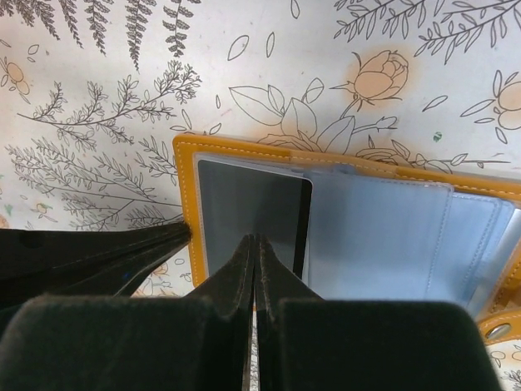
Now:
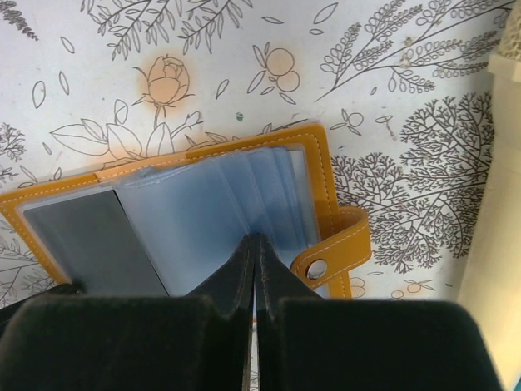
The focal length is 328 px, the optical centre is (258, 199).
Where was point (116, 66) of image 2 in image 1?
[334, 45]
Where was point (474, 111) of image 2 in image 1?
out of view
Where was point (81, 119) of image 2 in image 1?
[268, 85]
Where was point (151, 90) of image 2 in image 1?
[358, 80]
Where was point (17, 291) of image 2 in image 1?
[120, 220]
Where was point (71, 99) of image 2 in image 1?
[268, 62]
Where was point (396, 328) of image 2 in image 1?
on the gripper
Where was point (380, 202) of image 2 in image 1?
out of view
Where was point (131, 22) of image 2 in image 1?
[377, 5]
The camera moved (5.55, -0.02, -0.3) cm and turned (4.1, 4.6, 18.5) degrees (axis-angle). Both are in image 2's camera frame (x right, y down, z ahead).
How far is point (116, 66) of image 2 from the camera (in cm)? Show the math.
In image 1: (334, 45)
Lens distortion: small
With the camera's turn undone = (334, 45) rotated by (-4.1, -4.6, -18.5) degrees = (259, 62)
Parallax in x = 259 - 116 = 143 px
Pixels from centre = 259 - 258 = 1 px
Depth = (focal length · move right - pixels from centre · move ahead) / parallax = (328 · 5.55 - 1 · (-0.3)) / 143 = (1820.4 - (-0.3)) / 143 = 1820.7 / 143 = 12.7 cm
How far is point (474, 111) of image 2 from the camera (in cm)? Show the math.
In image 1: out of view, so can't triangulate
Depth ≈ 12.3 cm
